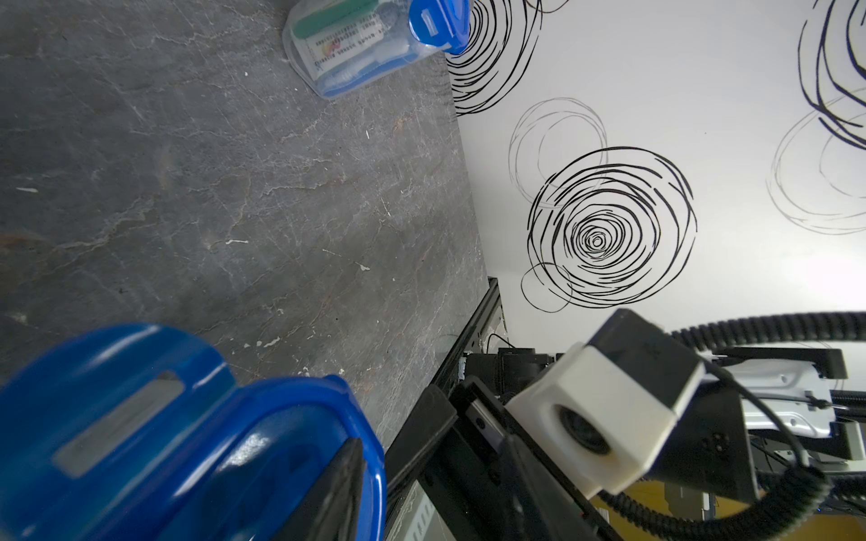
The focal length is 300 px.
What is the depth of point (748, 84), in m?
0.490
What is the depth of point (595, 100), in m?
0.576
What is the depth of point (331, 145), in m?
0.304
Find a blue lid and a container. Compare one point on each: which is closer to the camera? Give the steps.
Blue lid: pixel (437, 17), depth ≈ 21.1 cm
Container: pixel (347, 40), depth ≈ 24.2 cm
Compare the depths: 21.1 < 24.2
Closer to the camera: blue lid
